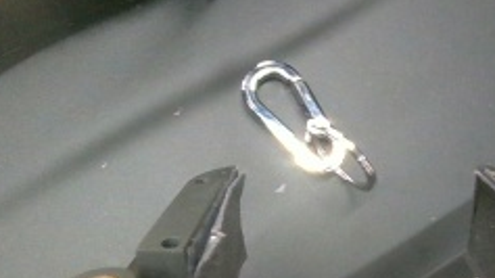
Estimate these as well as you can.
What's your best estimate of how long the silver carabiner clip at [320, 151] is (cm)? 6.1 cm end to end.
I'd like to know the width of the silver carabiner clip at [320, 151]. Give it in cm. About 2.0 cm, judging by the image.
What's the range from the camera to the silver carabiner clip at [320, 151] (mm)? 175 mm from the camera.
